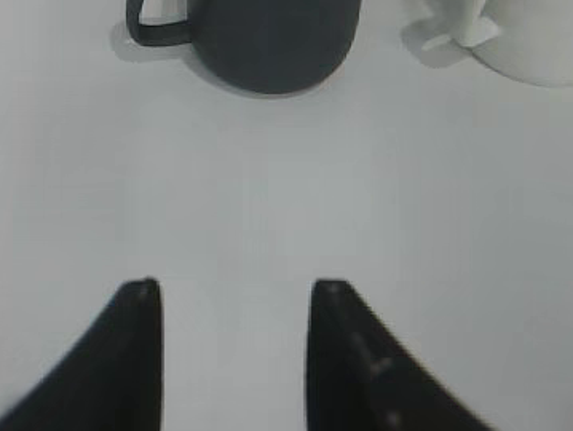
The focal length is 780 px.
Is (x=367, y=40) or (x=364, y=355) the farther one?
(x=367, y=40)

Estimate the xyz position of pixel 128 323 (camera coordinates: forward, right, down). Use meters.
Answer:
(0.101, -0.020, 0.014)

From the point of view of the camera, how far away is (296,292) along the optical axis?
0.335m

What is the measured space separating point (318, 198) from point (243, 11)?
94 millimetres

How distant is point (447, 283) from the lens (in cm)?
34.8

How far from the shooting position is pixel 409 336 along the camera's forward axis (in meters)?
0.331

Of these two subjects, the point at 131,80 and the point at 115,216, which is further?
the point at 131,80

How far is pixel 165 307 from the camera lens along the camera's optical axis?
32.3 cm

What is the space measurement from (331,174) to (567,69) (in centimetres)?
14.8

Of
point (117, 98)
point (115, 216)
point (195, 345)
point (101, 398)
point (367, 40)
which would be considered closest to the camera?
point (101, 398)

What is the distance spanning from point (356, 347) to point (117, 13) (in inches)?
14.44

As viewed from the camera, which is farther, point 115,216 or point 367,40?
point 367,40

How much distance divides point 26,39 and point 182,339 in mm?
195

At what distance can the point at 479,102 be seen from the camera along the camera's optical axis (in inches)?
16.46

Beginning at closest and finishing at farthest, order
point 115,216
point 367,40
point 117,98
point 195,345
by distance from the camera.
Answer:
1. point 195,345
2. point 115,216
3. point 117,98
4. point 367,40

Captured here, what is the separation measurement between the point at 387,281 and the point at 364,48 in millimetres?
150

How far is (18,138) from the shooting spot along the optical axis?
36.4 centimetres

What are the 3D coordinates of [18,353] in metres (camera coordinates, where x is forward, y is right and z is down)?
(0.302, -0.103, 0.053)

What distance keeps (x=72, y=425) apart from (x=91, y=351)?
0.015 metres

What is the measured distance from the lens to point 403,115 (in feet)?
1.330

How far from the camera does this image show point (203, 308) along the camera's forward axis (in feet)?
1.064

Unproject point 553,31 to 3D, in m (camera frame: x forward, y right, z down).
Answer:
(0.407, 0.135, -0.094)

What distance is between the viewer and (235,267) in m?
0.338
